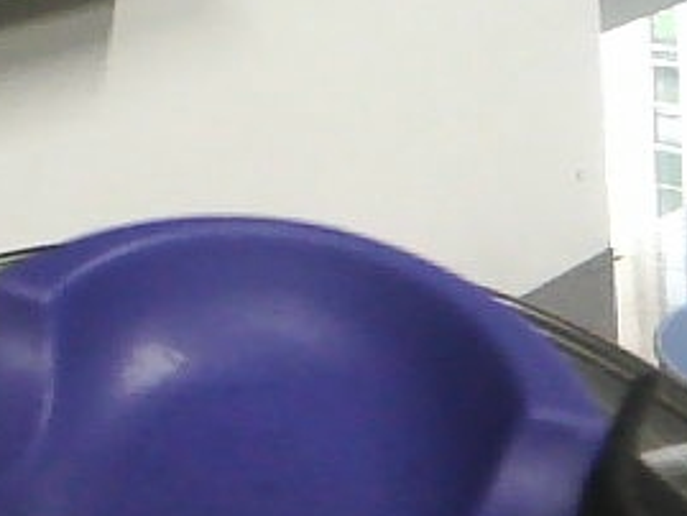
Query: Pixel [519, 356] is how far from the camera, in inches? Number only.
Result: 4.5
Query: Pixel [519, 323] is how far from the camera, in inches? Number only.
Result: 4.7
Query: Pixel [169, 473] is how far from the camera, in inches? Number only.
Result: 4.4
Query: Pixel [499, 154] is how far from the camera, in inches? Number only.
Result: 32.9
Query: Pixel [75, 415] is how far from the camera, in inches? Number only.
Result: 4.4
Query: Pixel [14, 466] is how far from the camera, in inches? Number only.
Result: 4.2
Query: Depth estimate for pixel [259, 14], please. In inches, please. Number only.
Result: 26.2
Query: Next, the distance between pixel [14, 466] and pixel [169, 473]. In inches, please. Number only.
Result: 0.6
